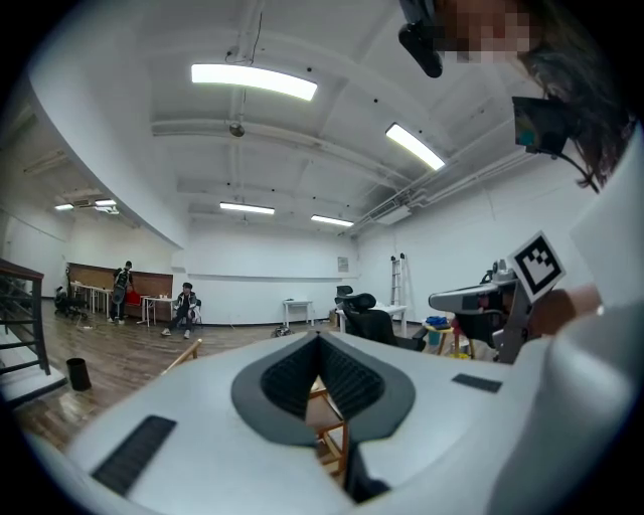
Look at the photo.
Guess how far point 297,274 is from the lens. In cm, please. approximately 482.8 cm
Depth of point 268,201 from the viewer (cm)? approximately 376.4 cm
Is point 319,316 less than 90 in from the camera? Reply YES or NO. NO
